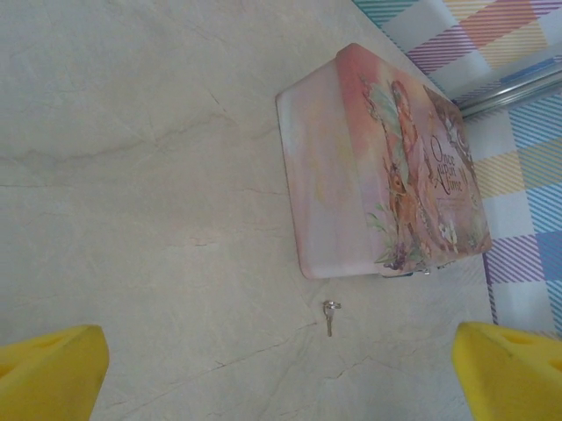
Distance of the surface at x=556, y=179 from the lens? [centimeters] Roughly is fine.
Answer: 64 cm
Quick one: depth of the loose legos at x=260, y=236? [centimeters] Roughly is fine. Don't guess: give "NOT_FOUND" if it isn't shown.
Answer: NOT_FOUND
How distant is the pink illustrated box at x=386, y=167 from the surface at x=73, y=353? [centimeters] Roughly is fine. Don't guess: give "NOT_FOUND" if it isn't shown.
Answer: 23 cm
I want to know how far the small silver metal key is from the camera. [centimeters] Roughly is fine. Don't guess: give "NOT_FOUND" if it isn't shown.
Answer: 31 cm
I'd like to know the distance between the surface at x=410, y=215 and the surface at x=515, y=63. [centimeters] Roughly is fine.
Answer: 59 cm
